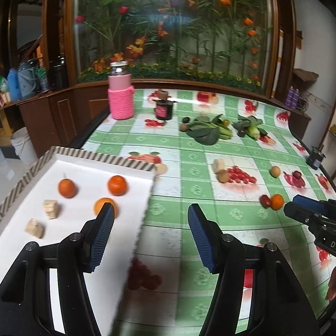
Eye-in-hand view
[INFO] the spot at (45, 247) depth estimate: 0.060 m.
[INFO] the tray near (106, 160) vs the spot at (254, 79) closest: The tray near (106, 160).
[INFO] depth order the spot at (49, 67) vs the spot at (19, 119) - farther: The spot at (19, 119).
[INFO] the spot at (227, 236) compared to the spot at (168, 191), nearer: The spot at (227, 236).
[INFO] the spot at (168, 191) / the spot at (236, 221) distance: 0.128 m.
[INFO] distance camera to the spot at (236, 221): 0.234 m.
